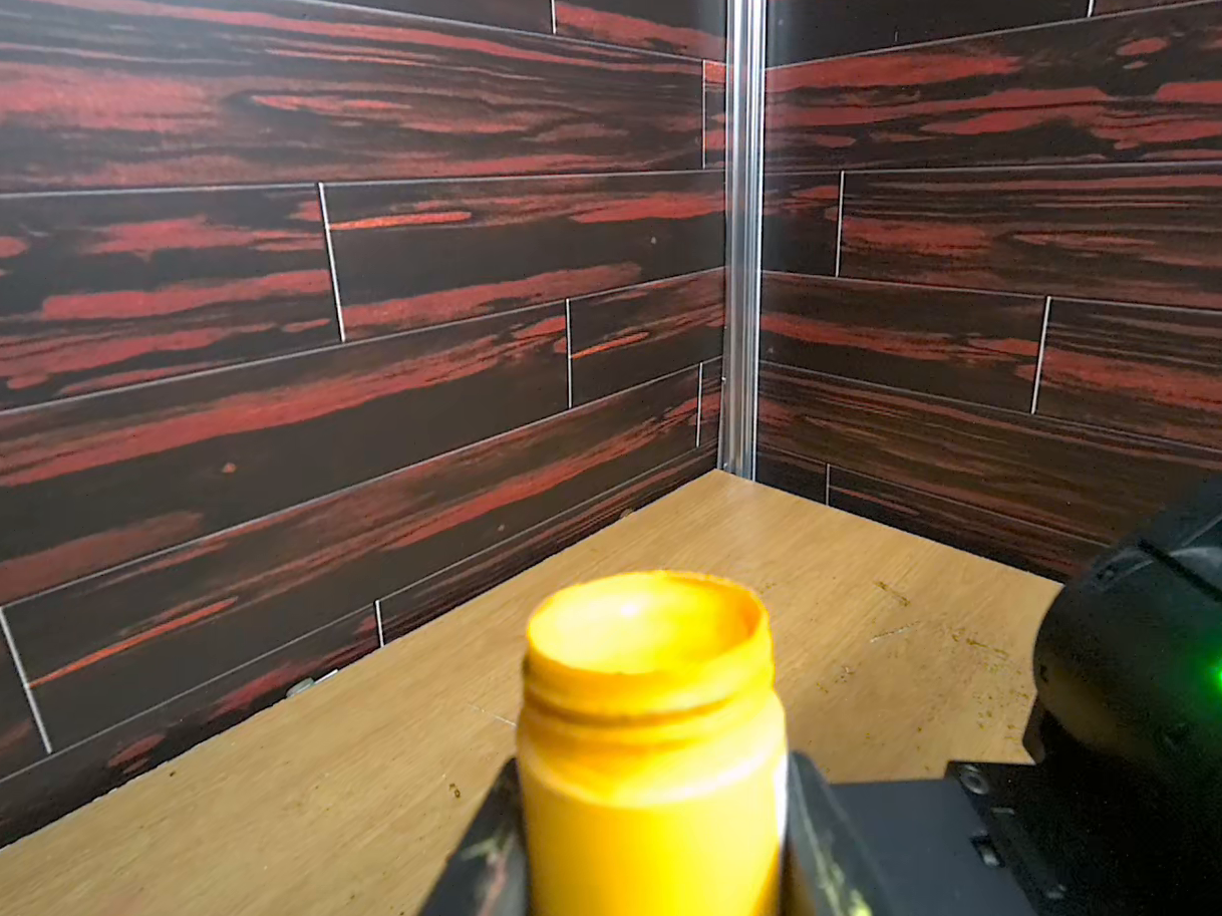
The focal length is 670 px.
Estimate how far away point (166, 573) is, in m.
0.464
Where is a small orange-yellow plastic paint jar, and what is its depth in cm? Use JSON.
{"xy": [651, 751], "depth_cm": 6.9}
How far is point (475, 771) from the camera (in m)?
0.467
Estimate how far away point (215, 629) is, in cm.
49.6
